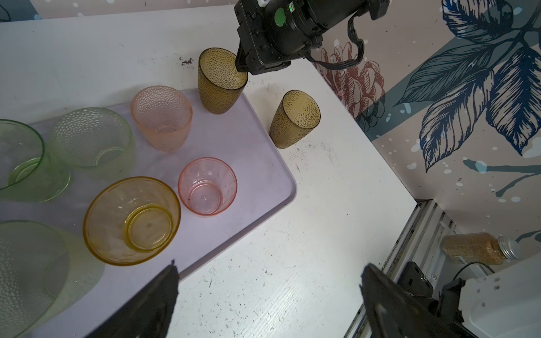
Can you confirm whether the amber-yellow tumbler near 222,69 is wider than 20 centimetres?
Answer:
nope
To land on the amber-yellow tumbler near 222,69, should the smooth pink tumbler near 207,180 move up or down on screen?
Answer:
up
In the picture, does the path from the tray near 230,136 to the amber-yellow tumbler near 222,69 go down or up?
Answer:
up
